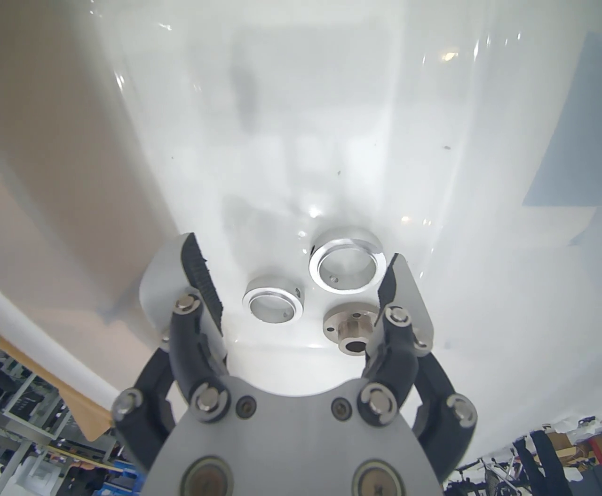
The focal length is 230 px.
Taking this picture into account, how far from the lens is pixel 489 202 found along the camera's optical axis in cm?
12.3

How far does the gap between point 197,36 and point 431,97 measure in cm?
10.6

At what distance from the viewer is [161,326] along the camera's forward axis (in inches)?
3.22

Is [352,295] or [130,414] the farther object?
[352,295]

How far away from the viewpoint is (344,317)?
0.604 ft

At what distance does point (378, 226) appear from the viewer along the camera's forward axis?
138 millimetres

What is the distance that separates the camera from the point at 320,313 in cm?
19.6

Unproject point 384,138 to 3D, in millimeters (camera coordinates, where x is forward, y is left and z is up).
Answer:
(109, -45, 55)

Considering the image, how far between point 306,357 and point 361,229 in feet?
0.555

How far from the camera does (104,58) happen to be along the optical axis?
9.6 cm

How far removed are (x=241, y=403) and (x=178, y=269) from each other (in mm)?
58

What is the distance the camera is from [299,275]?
171mm

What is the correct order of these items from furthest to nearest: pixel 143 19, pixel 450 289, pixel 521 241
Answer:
1. pixel 450 289
2. pixel 521 241
3. pixel 143 19

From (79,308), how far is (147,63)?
118mm

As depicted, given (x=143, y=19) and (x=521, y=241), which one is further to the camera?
(x=521, y=241)

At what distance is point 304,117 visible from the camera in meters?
0.108

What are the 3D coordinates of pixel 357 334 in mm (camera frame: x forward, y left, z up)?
(175, -51, -66)
